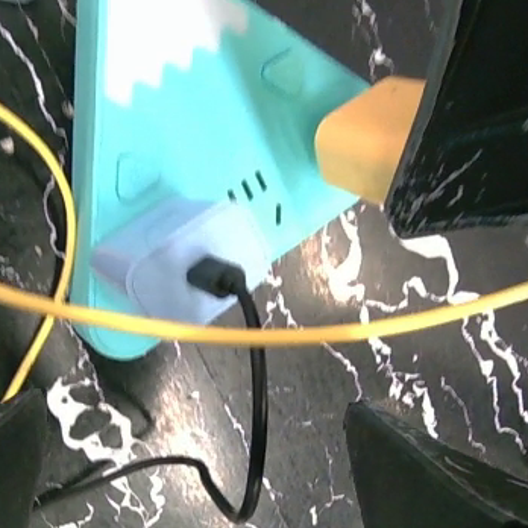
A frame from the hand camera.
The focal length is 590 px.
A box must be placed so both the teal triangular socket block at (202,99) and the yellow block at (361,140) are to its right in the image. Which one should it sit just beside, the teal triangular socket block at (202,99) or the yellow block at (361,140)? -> the teal triangular socket block
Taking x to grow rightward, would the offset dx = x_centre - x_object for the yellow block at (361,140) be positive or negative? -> negative
